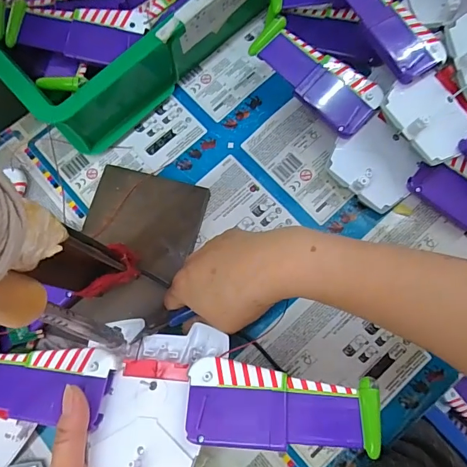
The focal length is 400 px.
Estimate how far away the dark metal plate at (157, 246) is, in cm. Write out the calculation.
Endpoints: (152, 174), (107, 322)
Actual span: about 13.6 cm
Span in the image = sqrt((152 - 107)^2 + (322 - 174)^2) = 155 px
Depth = focal length * actual span / span in the image = 400 * 13.6 / 155 = 35.1 cm
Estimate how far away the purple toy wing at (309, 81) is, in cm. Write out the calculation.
Endpoints: (266, 25), (370, 117)
Actual span: about 12.1 cm
Span in the image = sqrt((370 - 266)^2 + (117 - 25)^2) = 139 px
Depth = focal length * actual span / span in the image = 400 * 12.1 / 139 = 34.8 cm
